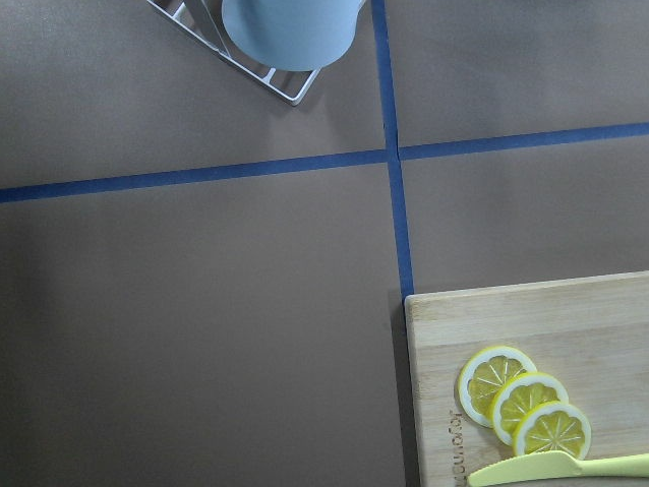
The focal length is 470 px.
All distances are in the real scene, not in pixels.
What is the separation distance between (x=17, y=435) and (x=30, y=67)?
0.275 metres

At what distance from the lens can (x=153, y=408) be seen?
1.161ft

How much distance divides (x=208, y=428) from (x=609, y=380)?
0.985ft

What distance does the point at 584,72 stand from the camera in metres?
0.357

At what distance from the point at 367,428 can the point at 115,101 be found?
30.9 centimetres

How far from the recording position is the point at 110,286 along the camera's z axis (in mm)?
352

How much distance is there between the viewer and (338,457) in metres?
0.357

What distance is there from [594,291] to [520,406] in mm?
100

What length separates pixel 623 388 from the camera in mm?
346

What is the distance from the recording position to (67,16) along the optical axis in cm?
34.8

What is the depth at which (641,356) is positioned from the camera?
1.134 ft

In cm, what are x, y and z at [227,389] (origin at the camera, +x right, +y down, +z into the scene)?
(-7.3, 11.0, 35.5)

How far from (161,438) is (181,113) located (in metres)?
0.244

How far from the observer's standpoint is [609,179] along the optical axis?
36.0cm

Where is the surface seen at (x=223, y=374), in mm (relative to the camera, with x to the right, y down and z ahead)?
(-76, 99, 355)

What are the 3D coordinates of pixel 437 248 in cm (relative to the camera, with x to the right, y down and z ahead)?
(8.6, 0.4, 35.8)

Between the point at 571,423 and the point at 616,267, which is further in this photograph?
the point at 616,267

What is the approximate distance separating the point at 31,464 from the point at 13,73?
0.957ft

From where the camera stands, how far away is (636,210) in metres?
0.361
